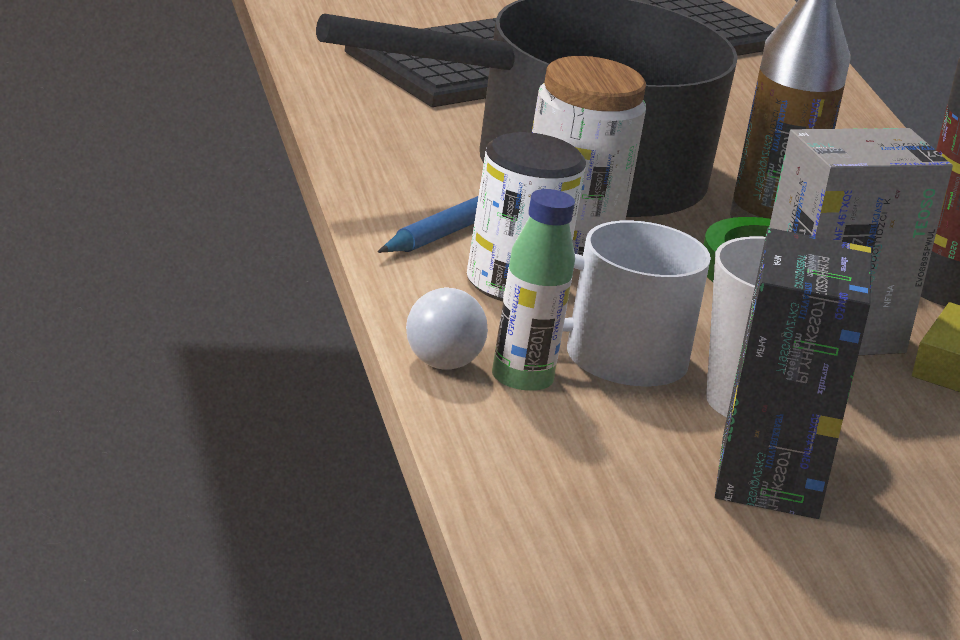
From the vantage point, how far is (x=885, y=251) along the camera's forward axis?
1860mm

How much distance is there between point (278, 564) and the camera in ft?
8.814

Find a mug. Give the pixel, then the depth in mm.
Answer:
(635, 306), 1778 mm

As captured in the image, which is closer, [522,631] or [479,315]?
[522,631]

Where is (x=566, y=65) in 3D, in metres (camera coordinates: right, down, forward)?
(0.066, -0.194, 1.956)

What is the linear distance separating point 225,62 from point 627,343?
2199 millimetres

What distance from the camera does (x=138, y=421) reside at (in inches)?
114.44

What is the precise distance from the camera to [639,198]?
2.056 metres

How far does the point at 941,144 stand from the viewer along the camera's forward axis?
1.967 m

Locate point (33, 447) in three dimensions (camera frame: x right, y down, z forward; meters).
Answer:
(-0.492, 0.141, 2.824)

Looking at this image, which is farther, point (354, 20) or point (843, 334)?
point (354, 20)

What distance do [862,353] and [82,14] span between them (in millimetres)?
2329

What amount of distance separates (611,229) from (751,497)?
0.255 metres

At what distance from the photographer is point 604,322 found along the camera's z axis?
179.2 centimetres

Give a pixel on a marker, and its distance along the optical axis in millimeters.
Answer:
(433, 227), 1954 millimeters

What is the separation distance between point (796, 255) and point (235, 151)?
80.31 inches

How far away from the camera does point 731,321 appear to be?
5.732ft

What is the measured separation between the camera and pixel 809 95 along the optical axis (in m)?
2.010

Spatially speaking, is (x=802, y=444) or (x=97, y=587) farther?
(x=97, y=587)
